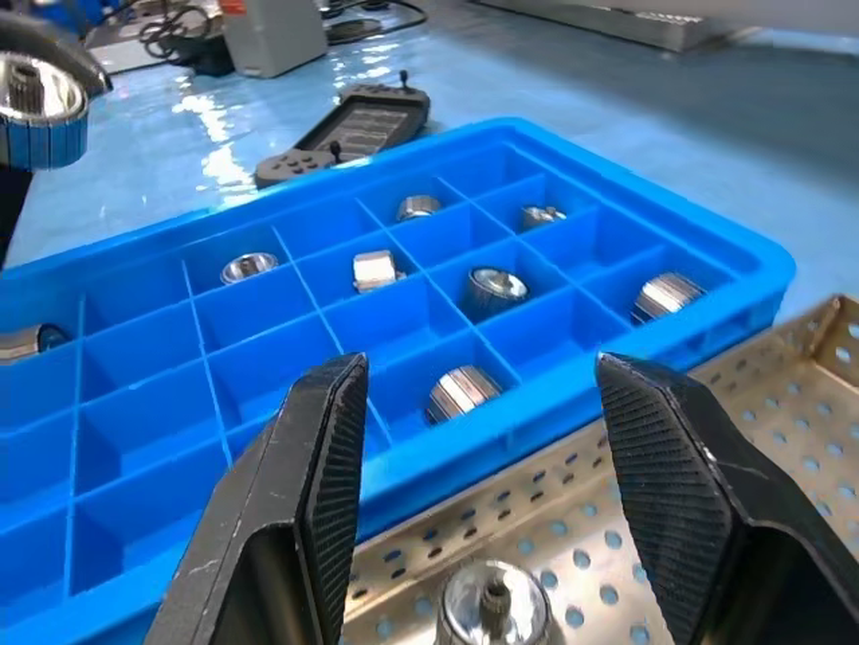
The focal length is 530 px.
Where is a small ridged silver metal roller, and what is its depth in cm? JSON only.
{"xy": [669, 292], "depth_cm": 23.5}
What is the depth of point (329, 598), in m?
0.069
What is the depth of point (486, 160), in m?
0.361
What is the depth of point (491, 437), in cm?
16.9
